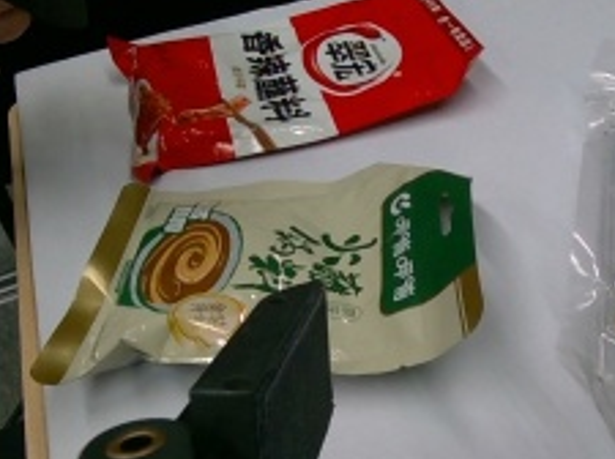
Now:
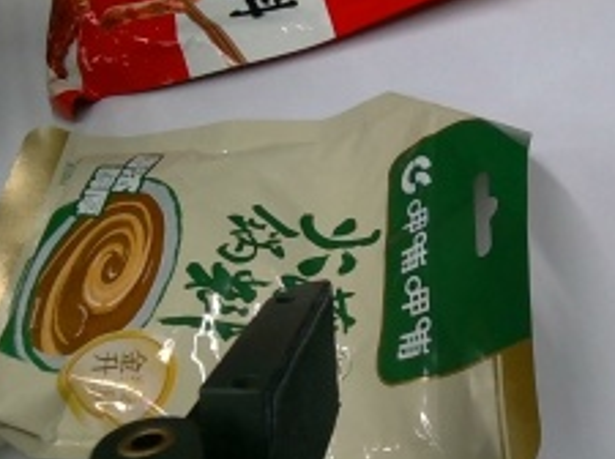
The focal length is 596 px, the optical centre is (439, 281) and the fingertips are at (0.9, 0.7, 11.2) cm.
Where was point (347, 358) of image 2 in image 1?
[359, 308]
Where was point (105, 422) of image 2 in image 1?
[198, 344]
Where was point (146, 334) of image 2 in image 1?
[224, 294]
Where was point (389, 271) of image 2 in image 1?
[385, 257]
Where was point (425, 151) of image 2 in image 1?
[406, 190]
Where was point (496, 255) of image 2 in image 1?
[454, 234]
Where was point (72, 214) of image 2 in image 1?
[160, 232]
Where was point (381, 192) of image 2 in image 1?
[376, 217]
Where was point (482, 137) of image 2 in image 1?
[443, 179]
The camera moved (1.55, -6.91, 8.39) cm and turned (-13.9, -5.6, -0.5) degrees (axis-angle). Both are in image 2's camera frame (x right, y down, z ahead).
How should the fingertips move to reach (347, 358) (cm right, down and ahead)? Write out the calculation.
Same point in image 1: (359, 308)
Lens distortion: small
Without the rotation = (359, 308) rotated by (13.9, 5.6, 0.5) degrees = (417, 162)
Disparity in y = 162 - 358 = -196 px
Pixels from centre = 162 - 281 = -119 px
Depth = (focal length × move down - pixels from centre × move ahead) / disparity = (596 × (-6.91) - (-119) × 8.39) / (-196) = (-4118.36 - (-998.41)) / (-196) = -3119.95 / (-196) = 15.9 cm
Right of the camera = (x - centre x) × depth / focal length = (347 - 439) × 15.9 / 596 = -2.5 cm
Down from the camera = (y - centre y) × depth / focal length = (358 - 281) × 15.9 / 596 = 2.1 cm
From the fingertips = (right, down, depth) - fingertips = (-2.5, 2.1, 15.9) - (0.9, 0.7, 11.2) = (-3.4, 1.4, 4.7) cm
Between the fingers? no
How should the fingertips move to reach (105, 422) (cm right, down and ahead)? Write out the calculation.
Same point in image 1: (198, 344)
Lens distortion: small
Without the rotation = (198, 344) rotated by (13.9, 5.6, 0.5) degrees = (263, 197)
Disparity in y = 197 - 422 = -225 px
Pixels from centre = 197 - 281 = -84 px
Depth = (focal length × move down - pixels from centre × move ahead) / disparity = (596 × (-6.91) - (-84) × 8.39) / (-225) = (-4118.36 - (-704.76)) / (-225) = -3413.6 / (-225) = 15.2 cm
Right of the camera = (x - centre x) × depth / focal length = (105 - 439) × 15.2 / 596 = -8.5 cm
Down from the camera = (y - centre y) × depth / focal length = (422 - 281) × 15.2 / 596 = 3.6 cm
From the fingertips = (right, down, depth) - fingertips = (-8.5, 3.6, 15.2) - (0.9, 0.7, 11.2) = (-9.4, 2.9, 4.0) cm
Between the fingers? no
